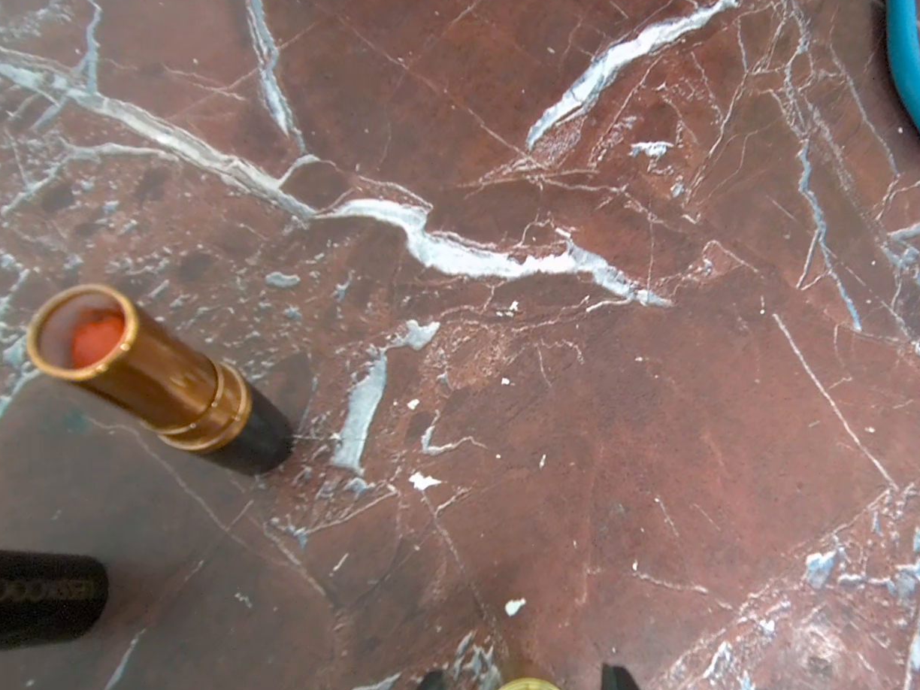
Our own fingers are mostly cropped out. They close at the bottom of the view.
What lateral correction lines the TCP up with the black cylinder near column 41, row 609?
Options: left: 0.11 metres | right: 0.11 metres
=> left: 0.11 metres
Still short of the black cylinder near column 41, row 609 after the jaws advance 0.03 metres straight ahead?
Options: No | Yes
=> No
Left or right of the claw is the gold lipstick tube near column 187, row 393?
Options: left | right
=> left
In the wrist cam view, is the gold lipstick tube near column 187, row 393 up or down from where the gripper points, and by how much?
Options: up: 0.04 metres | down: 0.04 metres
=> up: 0.04 metres
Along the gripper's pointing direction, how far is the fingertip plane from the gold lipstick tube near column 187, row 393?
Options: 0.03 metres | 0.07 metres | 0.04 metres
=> 0.03 metres
